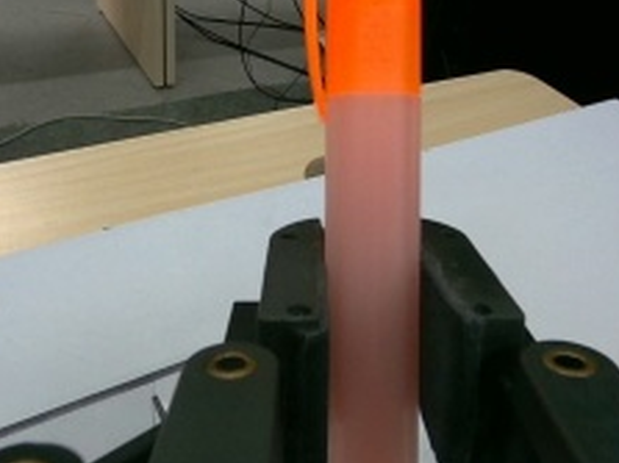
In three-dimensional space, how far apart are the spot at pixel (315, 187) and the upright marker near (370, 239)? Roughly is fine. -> 25cm
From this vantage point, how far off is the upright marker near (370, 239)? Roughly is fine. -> 9cm
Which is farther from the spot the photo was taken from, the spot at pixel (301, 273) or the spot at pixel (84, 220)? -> the spot at pixel (84, 220)
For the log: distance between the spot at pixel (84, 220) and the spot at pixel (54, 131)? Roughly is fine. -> 131cm
